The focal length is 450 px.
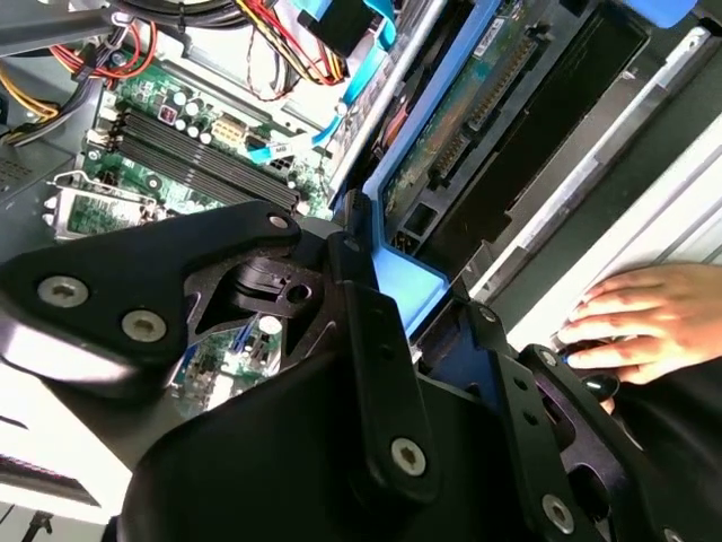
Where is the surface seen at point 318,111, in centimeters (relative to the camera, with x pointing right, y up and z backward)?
(-2.9, 11.1, -31.3)

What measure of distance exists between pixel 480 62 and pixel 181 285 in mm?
102

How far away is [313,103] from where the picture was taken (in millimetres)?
310

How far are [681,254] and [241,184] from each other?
0.382 meters

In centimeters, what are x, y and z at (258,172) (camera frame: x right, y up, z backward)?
(-7.2, 6.9, -32.1)

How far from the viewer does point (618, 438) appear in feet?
0.327

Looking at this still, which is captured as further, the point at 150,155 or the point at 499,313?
the point at 150,155

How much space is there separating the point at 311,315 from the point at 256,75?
23.9cm

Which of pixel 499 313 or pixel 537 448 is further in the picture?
pixel 499 313

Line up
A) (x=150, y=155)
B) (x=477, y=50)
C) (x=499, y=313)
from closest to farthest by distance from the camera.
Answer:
(x=477, y=50)
(x=499, y=313)
(x=150, y=155)

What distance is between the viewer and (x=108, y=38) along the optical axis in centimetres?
26.5

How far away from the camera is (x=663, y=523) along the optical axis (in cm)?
8.1

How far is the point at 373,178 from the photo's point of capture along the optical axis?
164mm

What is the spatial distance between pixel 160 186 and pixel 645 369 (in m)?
0.444

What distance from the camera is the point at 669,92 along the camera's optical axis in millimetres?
155

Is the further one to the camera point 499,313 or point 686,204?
point 686,204

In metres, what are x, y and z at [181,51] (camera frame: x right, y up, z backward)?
(-0.116, 0.141, -0.288)

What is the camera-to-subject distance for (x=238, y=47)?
0.291 metres

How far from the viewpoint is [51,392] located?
0.062 m

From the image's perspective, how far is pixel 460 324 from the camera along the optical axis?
0.420 ft

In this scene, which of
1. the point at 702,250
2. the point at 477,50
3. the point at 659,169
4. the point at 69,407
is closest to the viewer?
the point at 69,407

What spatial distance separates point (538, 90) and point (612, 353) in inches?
13.69
